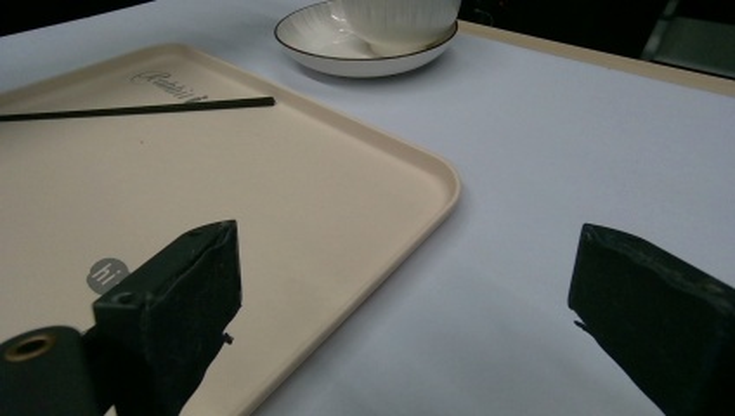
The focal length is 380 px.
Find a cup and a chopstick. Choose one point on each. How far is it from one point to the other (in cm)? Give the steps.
Cup: pixel (399, 25), depth ≈ 32.5 cm
Chopstick: pixel (260, 101), depth ≈ 31.8 cm
Gap in the image plane ≈ 13.6 cm
Depth gap = 32.5 - 31.8 = 0.7 cm
Straight-line distance = √(gap in the image plane² + depth gap²) = √(13.6² + 0.7²) = 13.6 cm
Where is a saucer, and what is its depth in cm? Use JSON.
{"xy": [314, 35], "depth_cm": 40.3}
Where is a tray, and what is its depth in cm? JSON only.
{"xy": [338, 195], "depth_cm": 23.8}
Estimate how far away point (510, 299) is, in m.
0.185
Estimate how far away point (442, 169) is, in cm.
23.9
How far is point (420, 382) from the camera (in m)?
0.159
